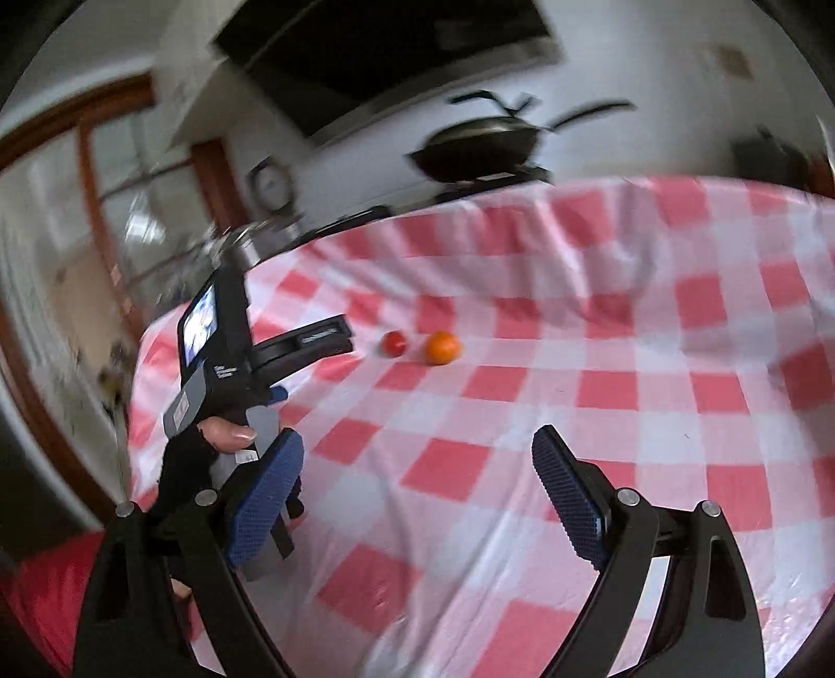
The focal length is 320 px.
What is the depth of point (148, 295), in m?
1.18
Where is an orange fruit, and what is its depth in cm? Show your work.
Location: (442, 349)
Edge pixels: (424, 348), (462, 348)
Apparent span = 462 - 424 = 38 px
Actual span ≈ 4.3 cm
Distance from the camera = focal length · actual span / apparent span = 320 · 4.3 / 38 = 36.2 cm
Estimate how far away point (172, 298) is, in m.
1.29
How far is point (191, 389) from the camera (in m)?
0.15
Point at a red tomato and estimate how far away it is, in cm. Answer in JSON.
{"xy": [392, 344], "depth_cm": 41.3}
